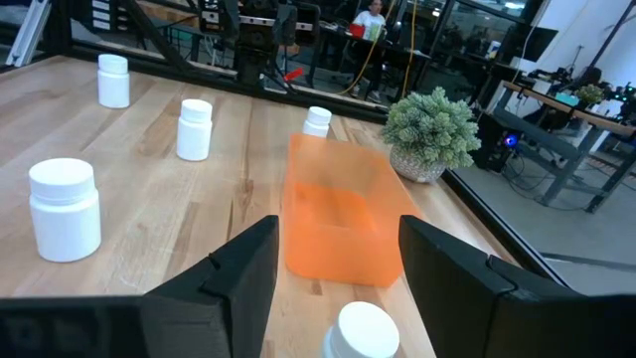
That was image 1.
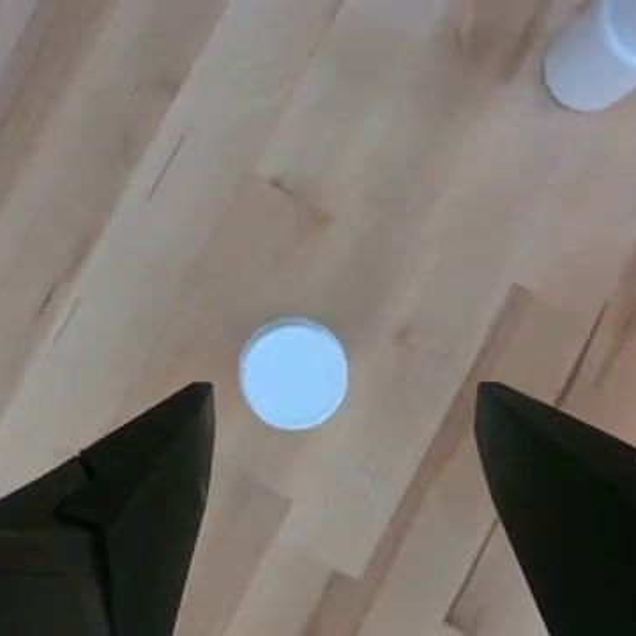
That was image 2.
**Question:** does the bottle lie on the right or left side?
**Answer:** Right

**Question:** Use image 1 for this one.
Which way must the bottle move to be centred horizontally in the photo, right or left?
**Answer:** Right

